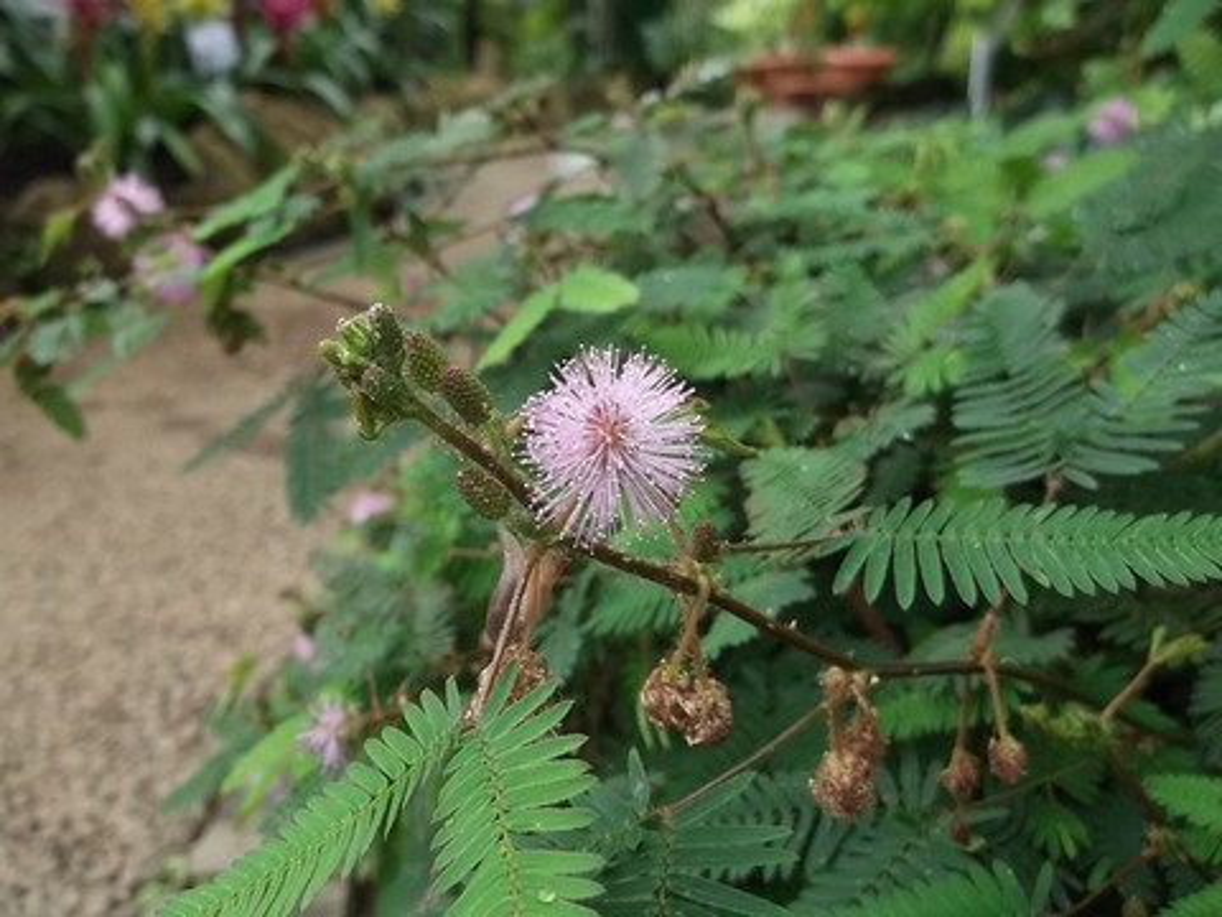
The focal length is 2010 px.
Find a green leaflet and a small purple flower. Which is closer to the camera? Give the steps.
Green leaflet: pixel (561, 296), depth ~ 32.9 cm
Small purple flower: pixel (612, 444), depth ~ 21.4 cm
Compare the depths: 21.4 < 32.9
Closer to the camera: small purple flower
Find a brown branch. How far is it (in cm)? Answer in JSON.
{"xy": [765, 620], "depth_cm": 22.7}
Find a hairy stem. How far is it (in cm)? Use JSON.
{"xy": [742, 765], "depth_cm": 24.8}
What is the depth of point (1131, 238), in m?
0.332
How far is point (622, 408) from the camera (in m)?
0.216
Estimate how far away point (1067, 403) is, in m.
0.278
